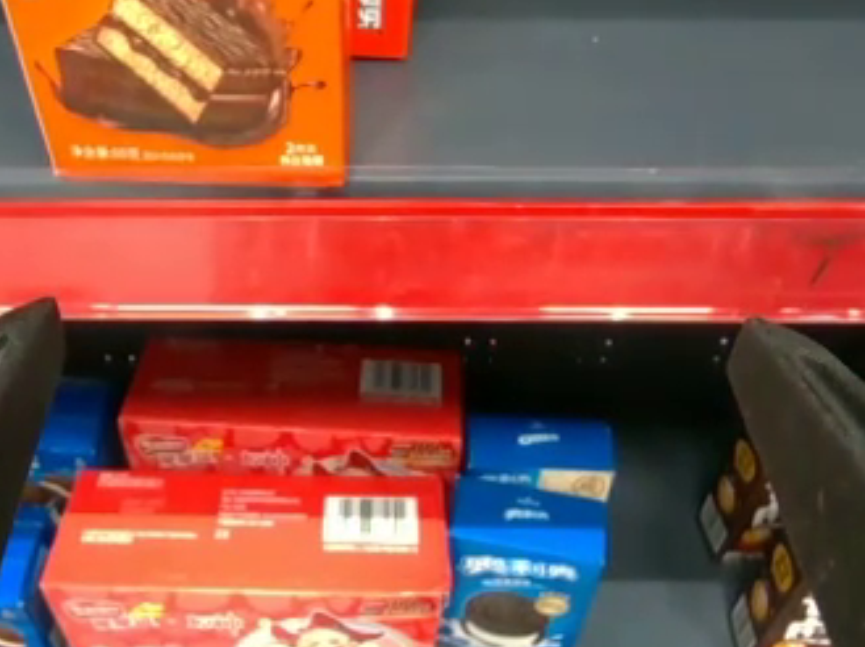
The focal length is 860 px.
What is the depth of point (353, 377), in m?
0.601
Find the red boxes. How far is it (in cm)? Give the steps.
Pixel: (251, 572)
Edges: (43, 584), (448, 590)
Size in the image = √((448 - 43)² + (590 - 584)²) = 405 px
Actual size ≈ 23.6 cm
Depth = focal length × actual size / size in the image = 860 × 23.6 / 405 = 50.1 cm
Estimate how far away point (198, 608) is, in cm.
51.0
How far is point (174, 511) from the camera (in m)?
0.533
